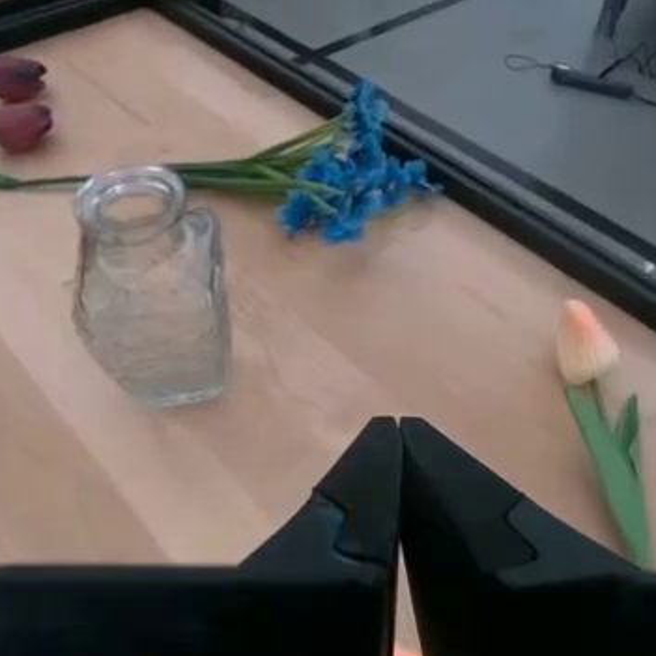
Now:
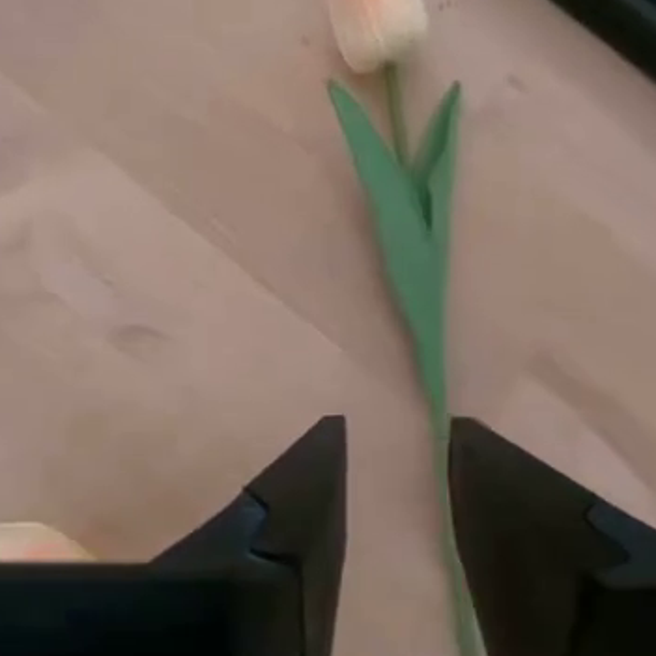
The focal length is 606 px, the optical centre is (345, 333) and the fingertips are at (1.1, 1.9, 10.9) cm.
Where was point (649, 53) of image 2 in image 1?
out of view
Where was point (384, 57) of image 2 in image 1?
[593, 374]
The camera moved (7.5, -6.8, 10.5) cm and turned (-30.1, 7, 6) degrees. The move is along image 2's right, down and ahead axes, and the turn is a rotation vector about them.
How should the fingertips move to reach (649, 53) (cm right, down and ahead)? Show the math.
In image 1: out of view, so can't triangulate
Depth by eye ~ 22.5 cm
Right of the camera ~ 11.4 cm
Down from the camera ~ -10.5 cm
Offset = (right, down, depth) - fingertips = (11.4, -10.5, 22.5) - (1.1, 1.9, 10.9) = (10.3, -12.4, 11.6) cm
Would the fingertips close on that exact spot? no
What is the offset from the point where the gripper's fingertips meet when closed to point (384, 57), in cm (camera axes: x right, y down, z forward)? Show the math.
In image 1: (593, 374)
Lens distortion: small
Corrected for the turn = (593, 374) rotated by (30.1, -7, -6) degrees = (518, 14)
Shift in x = 518 - 384 = 134 px
Pixels from centre = 518 - 345 = 173 px
Depth = (focal length * move right - pixels from centre * move ahead) / shift = (606 * 7.5 - 173 * 10.5) / 134 = (4545 - 1816.5) / 134 = 2728.5 / 134 = 20.4 cm
Right of the camera = (x - centre x) * depth / focal length = (384 - 345) * 20.4 / 606 = 1.3 cm
Down from the camera = (y - centre y) * depth / focal length = (57 - 333) * 20.4 / 606 = -9.3 cm
Offset = (right, down, depth) - fingertips = (1.3, -9.3, 20.4) - (1.1, 1.9, 10.9) = (0.2, -11.2, 9.5) cm
Would the fingertips close on that exact spot? no
